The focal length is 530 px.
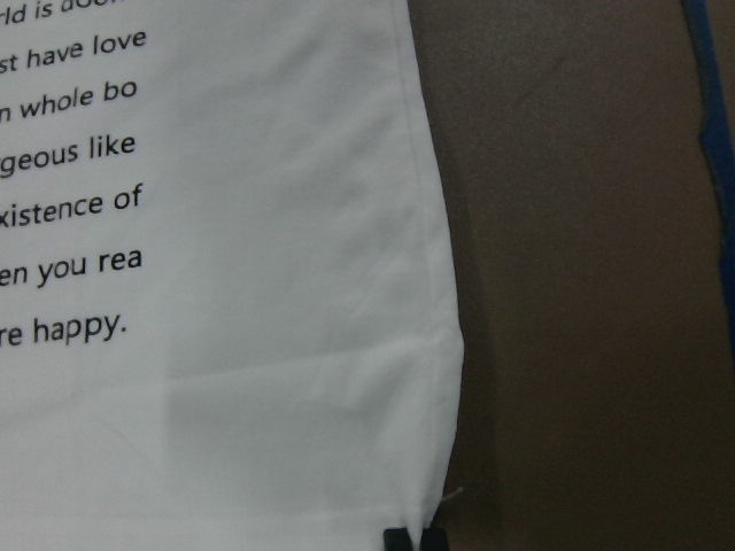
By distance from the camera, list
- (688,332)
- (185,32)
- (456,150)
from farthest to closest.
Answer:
(185,32) → (456,150) → (688,332)

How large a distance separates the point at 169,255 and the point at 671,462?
0.172 m

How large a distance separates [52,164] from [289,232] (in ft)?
0.330

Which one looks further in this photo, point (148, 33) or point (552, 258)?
point (148, 33)

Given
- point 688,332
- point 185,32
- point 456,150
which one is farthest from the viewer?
point 185,32

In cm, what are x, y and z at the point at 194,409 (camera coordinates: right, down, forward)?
(-5.7, 4.5, 17.5)

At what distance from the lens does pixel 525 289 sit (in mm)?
167

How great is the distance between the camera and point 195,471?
0.559 feet

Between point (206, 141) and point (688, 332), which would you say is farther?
point (206, 141)

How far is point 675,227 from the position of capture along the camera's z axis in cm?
16.4

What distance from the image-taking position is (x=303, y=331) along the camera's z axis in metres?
0.174

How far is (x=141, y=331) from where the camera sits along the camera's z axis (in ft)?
0.601

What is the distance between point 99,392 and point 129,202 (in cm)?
6.8

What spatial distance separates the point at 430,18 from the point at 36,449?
0.670ft

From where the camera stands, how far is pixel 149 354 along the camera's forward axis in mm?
181

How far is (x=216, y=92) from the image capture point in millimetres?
198

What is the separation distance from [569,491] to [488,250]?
0.248ft

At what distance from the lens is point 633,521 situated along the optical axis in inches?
5.90

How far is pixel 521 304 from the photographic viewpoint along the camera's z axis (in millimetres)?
167

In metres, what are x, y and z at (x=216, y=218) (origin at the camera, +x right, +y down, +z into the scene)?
(-0.054, -0.019, 0.188)

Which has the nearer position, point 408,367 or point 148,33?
point 408,367

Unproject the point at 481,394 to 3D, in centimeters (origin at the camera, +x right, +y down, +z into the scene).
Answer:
(3.5, 3.7, 16.3)

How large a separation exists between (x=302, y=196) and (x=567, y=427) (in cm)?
11.3
